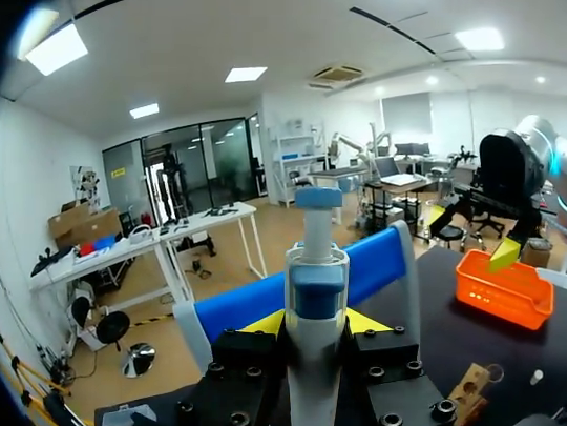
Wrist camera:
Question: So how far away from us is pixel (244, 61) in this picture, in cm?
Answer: Roughly 268.4 cm

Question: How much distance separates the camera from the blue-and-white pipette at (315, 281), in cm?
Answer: Roughly 7.6 cm

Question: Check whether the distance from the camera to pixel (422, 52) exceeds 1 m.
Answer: Yes

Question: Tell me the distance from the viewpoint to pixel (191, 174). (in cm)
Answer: Roughly 520.4 cm

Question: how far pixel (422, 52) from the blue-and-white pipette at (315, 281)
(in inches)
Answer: Roughly 149.9 in

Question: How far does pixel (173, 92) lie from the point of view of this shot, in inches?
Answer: Roughly 125.0 in

